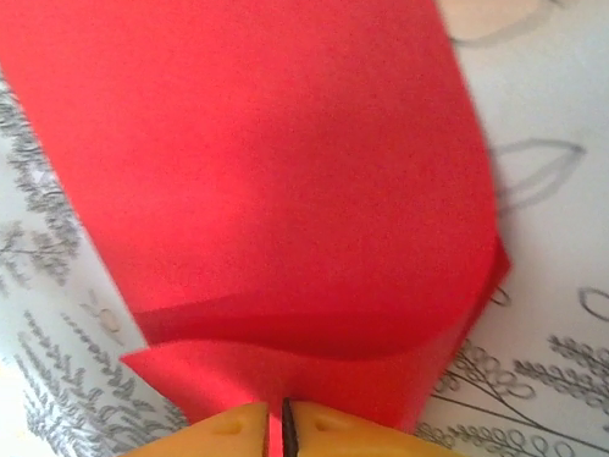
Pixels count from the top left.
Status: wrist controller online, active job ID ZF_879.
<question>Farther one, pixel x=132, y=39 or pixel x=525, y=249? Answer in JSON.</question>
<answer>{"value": "pixel x=132, y=39"}</answer>
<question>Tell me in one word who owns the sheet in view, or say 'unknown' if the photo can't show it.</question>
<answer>Unknown</answer>
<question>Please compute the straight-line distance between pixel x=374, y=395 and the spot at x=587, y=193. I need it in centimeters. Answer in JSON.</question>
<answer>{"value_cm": 4.8}</answer>
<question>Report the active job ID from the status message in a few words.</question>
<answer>Job ID ZF_879</answer>
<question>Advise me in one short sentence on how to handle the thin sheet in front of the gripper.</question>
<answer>Grip it lightly so it doesn't crease or tear.</answer>
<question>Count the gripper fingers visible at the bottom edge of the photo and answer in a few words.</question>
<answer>Two fingers</answer>
